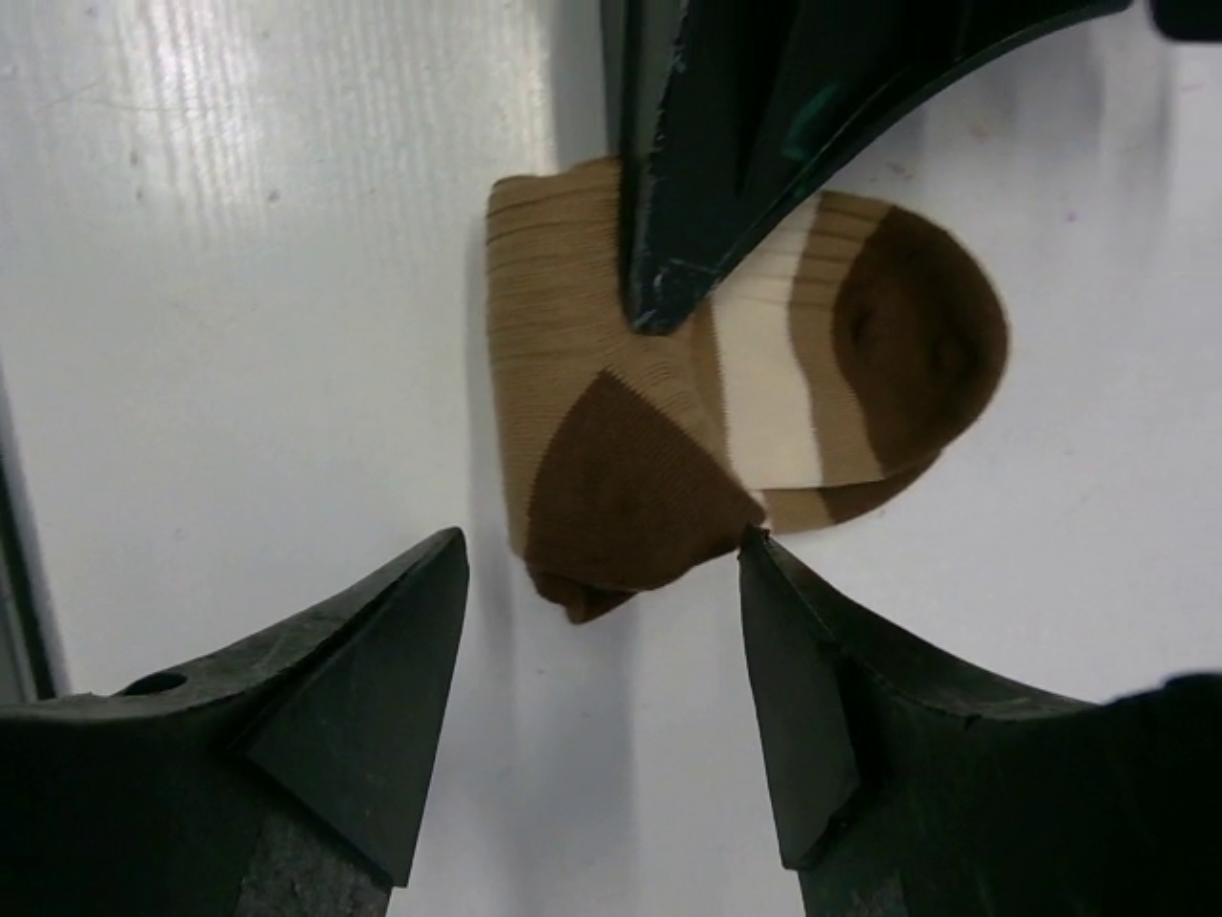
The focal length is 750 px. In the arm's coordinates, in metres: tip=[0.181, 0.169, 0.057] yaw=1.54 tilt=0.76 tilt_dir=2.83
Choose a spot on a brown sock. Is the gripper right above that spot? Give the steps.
Brown sock: pixel (821, 381)
Going straight down, the gripper lands at: (588, 533)
Error right in the picture ≈ 0.075 m
Error up in the picture ≈ 0.029 m
Picture right, in the arm's axes = (cos(yaw), sin(yaw)) = (cos(1.54), sin(1.54)) = (0.031, 1.000)
Picture up, in the arm's axes = (-sin(yaw), cos(yaw)) = (-1.000, 0.031)
Move = error right · picture right + error up · picture up = 0.075 · (0.031, 1.000) + 0.029 · (-1.000, 0.031) = (-0.027, 0.076) m
New position = tip + move = (0.181, 0.169) + (-0.027, 0.076) = (0.154, 0.245) m
Distance to move = √((-0.027)² + 0.076²) = 0.081 m
Lined up (within 0.02 m)? 0.081 ≥ 0.02, so no
